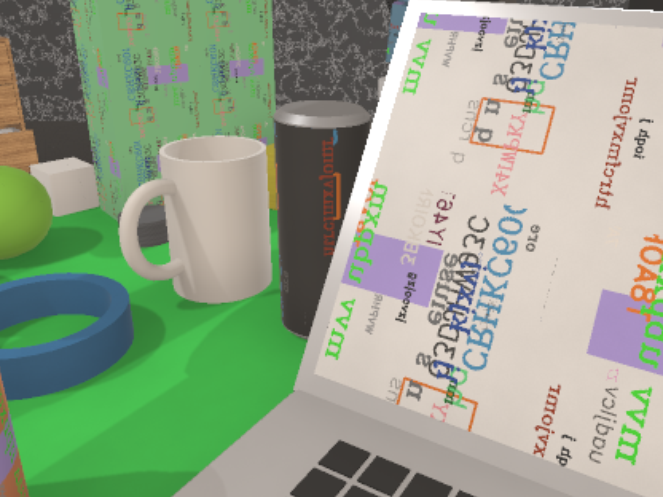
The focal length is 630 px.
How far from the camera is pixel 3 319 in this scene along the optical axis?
39.7 centimetres

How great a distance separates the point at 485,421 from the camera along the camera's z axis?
26.9 centimetres

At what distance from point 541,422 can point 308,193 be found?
16.2cm

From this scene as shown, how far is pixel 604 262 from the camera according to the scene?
0.256 m

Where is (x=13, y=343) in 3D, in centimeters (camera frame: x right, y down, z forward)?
(-18.0, 5.3, 38.4)

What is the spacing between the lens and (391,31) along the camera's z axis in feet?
3.104

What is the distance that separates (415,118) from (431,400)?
13.7 cm

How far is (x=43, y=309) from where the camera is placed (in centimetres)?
40.9

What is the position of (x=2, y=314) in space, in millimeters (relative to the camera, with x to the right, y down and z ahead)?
(-191, 38, 395)

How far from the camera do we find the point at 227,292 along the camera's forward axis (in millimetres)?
421

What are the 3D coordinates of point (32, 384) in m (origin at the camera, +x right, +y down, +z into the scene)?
(-0.147, 0.067, 0.334)

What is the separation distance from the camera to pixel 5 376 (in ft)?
1.082

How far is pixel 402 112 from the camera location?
316 millimetres

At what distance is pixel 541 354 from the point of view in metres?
0.262

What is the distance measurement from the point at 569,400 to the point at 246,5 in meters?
0.425
